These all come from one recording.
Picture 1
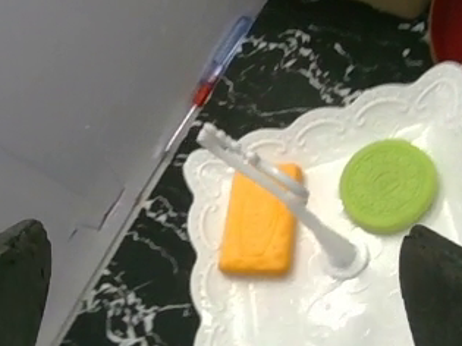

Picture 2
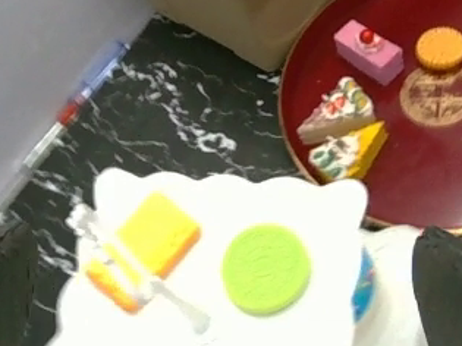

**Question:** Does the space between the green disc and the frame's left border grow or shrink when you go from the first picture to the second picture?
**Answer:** shrink

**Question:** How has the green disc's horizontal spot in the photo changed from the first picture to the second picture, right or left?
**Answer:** left

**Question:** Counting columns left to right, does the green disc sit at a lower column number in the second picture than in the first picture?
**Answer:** yes

